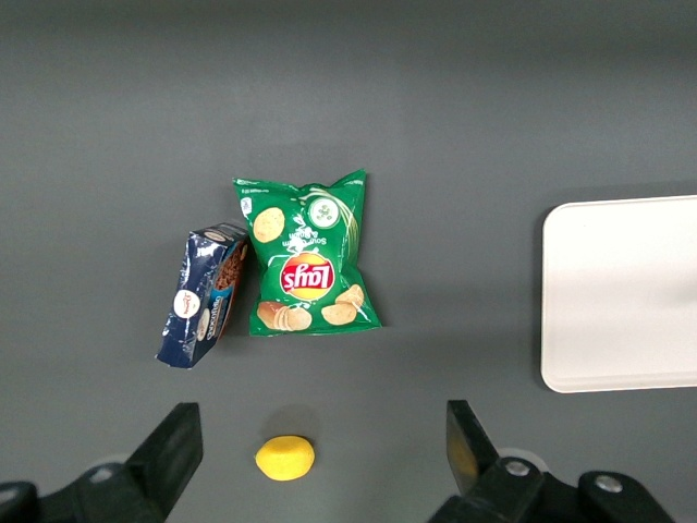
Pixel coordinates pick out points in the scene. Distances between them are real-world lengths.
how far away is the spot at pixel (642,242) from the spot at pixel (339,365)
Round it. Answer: 42 centimeters
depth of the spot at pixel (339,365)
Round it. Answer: 58 centimeters
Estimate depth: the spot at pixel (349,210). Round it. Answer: 50 centimeters
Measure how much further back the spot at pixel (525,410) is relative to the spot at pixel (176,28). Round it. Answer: 9 centimeters
